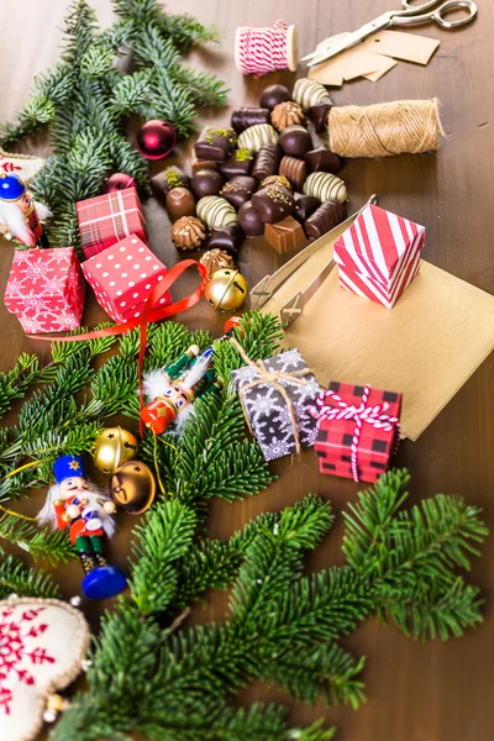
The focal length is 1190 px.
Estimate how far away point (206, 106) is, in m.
1.200
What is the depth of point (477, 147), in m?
1.121
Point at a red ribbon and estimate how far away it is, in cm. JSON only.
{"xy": [146, 314], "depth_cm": 100.1}
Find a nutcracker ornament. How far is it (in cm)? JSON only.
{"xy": [83, 525], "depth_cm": 91.0}
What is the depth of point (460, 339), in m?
1.001
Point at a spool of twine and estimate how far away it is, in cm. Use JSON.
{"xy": [385, 129], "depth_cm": 110.1}
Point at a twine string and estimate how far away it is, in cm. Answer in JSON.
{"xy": [276, 383], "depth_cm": 92.9}
